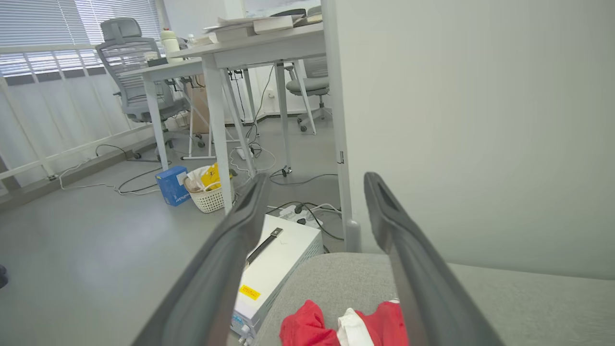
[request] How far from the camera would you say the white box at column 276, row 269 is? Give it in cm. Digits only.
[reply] 64.9
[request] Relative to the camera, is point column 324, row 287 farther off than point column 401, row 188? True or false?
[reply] false
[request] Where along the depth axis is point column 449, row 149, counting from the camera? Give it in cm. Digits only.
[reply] 48.1
